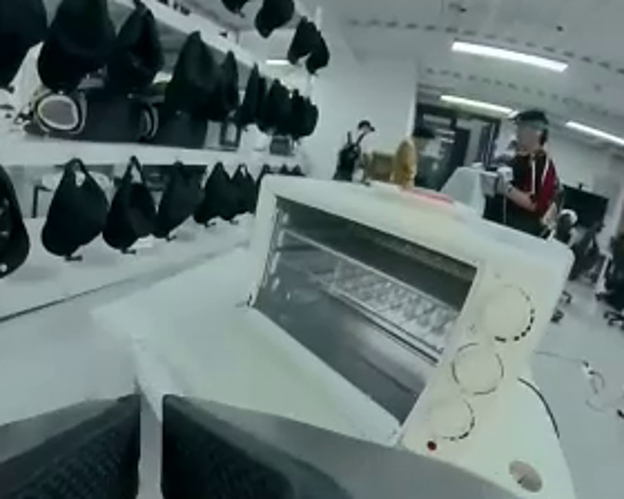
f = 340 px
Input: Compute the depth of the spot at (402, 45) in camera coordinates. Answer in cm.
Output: ~478.3 cm.
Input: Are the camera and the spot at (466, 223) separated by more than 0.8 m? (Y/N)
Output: N.
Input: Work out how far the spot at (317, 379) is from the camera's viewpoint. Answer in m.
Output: ~0.498 m.
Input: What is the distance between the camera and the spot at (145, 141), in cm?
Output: ~105.8 cm.
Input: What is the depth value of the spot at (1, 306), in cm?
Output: ~54.7 cm.
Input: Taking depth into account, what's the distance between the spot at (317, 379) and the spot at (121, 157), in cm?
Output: ~72.9 cm.
